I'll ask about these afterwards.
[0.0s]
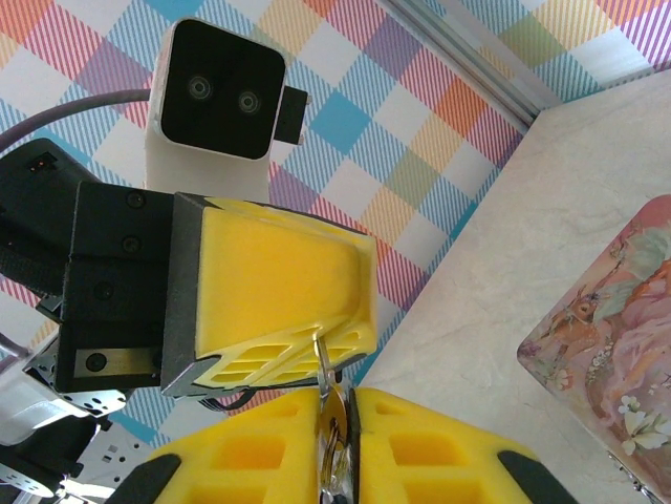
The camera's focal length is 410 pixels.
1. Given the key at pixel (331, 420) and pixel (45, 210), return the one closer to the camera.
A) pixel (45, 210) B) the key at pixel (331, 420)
B
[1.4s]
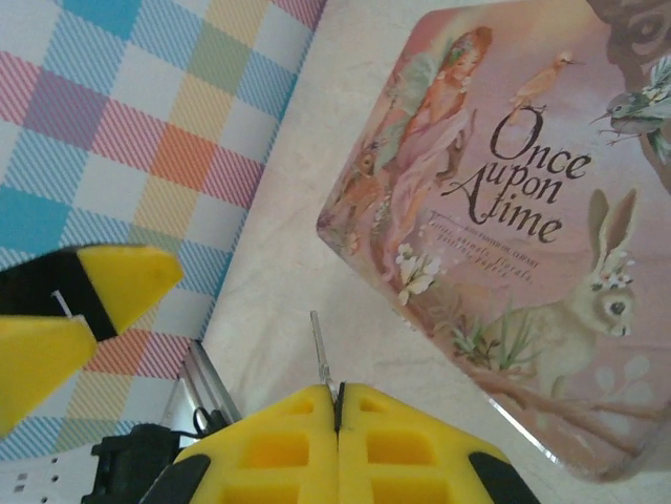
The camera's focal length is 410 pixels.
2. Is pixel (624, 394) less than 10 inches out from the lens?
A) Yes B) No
A
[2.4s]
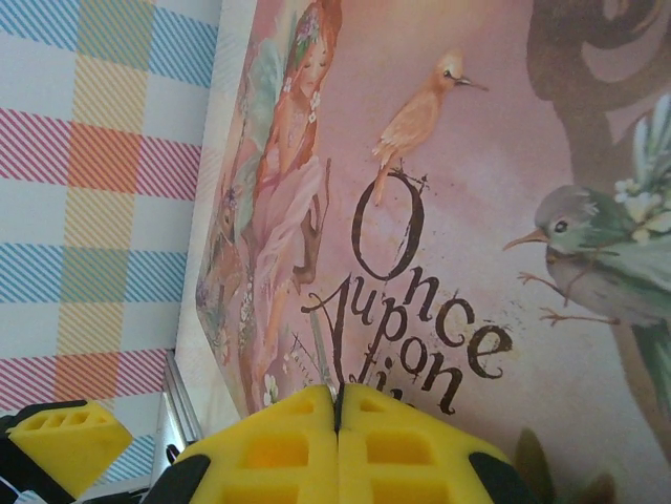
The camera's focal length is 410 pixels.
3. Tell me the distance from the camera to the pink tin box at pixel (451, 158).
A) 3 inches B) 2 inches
A
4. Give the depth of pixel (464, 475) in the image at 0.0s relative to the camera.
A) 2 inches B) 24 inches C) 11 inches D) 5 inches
A
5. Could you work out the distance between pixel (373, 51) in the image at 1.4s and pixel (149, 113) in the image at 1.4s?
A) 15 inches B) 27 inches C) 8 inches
A
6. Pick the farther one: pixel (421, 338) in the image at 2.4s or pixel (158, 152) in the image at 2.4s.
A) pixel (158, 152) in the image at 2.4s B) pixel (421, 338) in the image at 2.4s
A
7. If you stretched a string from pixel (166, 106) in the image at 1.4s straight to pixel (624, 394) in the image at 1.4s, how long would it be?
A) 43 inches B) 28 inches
B
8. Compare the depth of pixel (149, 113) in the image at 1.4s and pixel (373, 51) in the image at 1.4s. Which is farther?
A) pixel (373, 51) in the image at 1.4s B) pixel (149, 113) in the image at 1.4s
B
